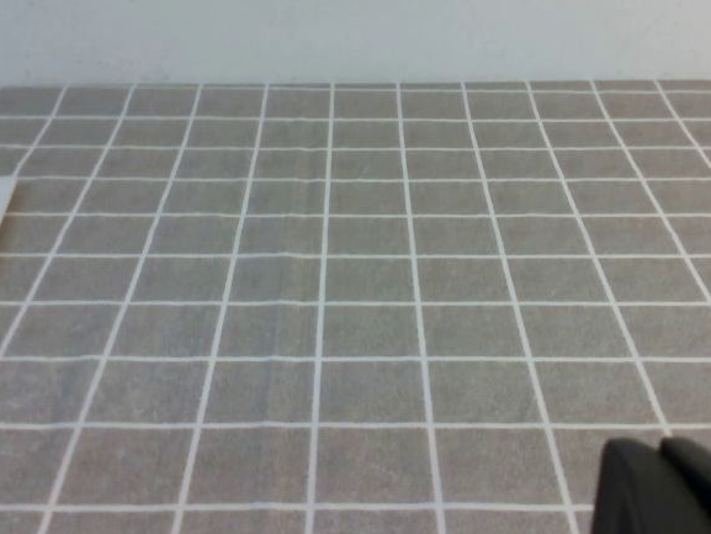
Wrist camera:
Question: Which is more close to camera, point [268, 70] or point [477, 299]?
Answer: Of point [268, 70] and point [477, 299], the lower depth value goes to point [477, 299].

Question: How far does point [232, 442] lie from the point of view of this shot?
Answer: Point [232, 442] is at a depth of 0.305 metres.

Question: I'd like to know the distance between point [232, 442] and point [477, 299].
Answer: The 3D distance between point [232, 442] and point [477, 299] comes to 0.146 metres.

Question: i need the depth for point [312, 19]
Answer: The distance between the lens and point [312, 19] is 0.534 metres.

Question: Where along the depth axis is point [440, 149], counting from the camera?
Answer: The range from the camera to point [440, 149] is 0.490 metres.

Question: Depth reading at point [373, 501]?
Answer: From where the picture was taken, point [373, 501] is about 0.286 metres away.

